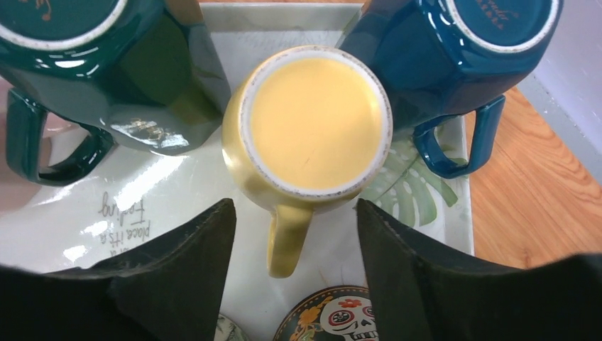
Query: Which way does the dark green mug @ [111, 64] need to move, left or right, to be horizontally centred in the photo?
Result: right
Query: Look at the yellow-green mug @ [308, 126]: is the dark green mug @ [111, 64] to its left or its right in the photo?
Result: left
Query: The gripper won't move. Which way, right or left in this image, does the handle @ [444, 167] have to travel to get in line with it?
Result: left
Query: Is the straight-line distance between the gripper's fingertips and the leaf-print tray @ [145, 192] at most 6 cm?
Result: no
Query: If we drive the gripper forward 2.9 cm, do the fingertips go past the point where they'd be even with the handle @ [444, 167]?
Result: no
